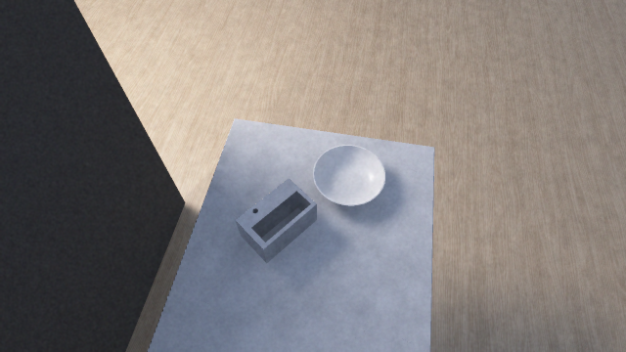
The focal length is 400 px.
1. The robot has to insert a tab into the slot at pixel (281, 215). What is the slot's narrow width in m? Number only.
0.046
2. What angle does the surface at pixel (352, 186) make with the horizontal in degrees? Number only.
0
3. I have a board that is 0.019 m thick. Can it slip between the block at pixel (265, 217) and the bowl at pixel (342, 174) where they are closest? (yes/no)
Yes.
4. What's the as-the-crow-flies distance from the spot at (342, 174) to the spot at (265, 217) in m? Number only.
0.246
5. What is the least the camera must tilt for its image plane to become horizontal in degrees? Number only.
33
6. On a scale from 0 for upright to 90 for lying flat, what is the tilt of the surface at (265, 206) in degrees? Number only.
89
